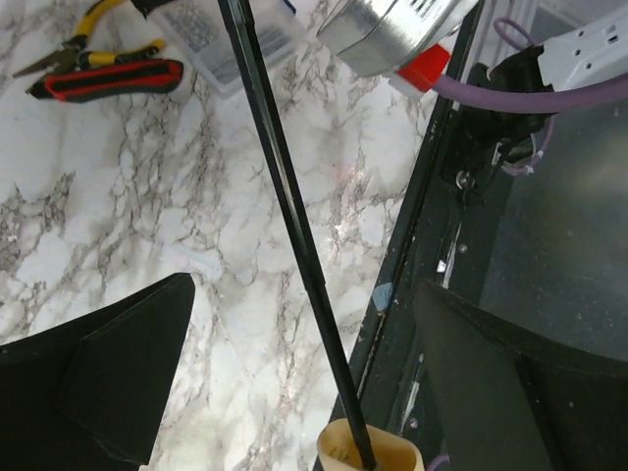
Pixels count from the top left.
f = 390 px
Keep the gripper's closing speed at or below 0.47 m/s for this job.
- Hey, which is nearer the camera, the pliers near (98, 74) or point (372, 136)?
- the pliers near (98, 74)
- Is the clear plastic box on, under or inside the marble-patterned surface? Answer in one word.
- on
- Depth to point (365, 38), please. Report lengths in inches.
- ~4.2 inches
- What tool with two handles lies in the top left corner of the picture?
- a pair of pliers
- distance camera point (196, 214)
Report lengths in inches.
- ~17.7 inches
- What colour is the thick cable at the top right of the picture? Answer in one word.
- purple
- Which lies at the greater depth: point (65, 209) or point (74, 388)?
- point (65, 209)
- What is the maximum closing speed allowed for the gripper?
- 0.47 m/s
